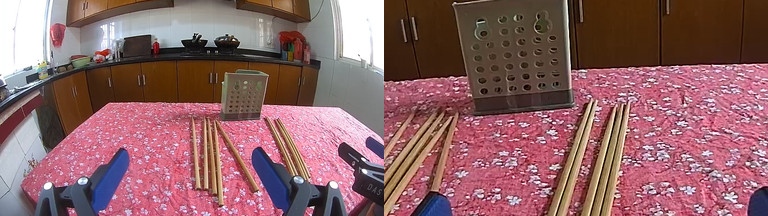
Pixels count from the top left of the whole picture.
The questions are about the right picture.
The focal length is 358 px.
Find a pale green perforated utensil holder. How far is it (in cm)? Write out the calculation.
Location: (517, 50)
Endpoints: (462, 55), (570, 45)
Size in the image = sqrt((570 - 462)**2 + (55 - 45)**2) = 108 px
True size ~ 13.0 cm
Depth = focal length * true size / size in the image = 358 * 13.0 / 108 = 43.1 cm
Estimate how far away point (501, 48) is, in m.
0.403
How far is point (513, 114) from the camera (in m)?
0.434
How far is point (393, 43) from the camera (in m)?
1.471
